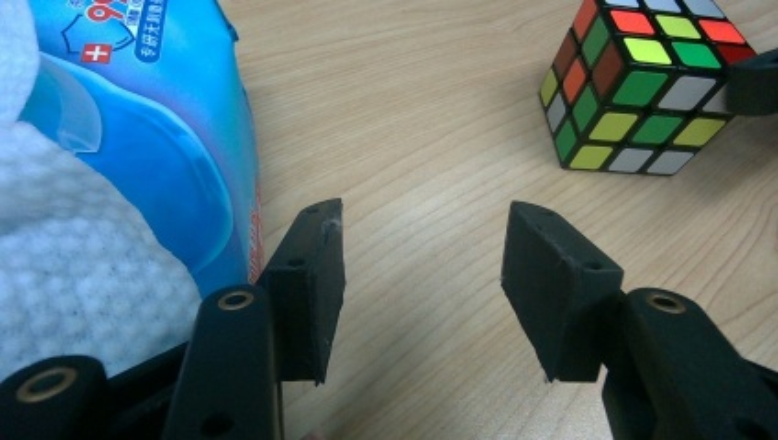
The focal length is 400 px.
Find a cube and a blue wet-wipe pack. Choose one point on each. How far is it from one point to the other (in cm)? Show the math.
Cube: pixel (644, 83), depth ≈ 14.6 cm
Blue wet-wipe pack: pixel (156, 120), depth ≈ 10.0 cm
Offset in the image plane ≈ 15.5 cm
Depth offset = 14.6 - 10.0 = 4.6 cm
Distance = sqrt(offset in the image plane^2 + depth offset^2) = sqrt(15.5^2 + 4.6^2) = 16.2 cm
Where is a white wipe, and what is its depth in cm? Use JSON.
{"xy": [81, 266], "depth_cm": 7.2}
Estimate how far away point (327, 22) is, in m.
0.24
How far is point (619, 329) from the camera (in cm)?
7.1
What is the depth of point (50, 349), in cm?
6.7
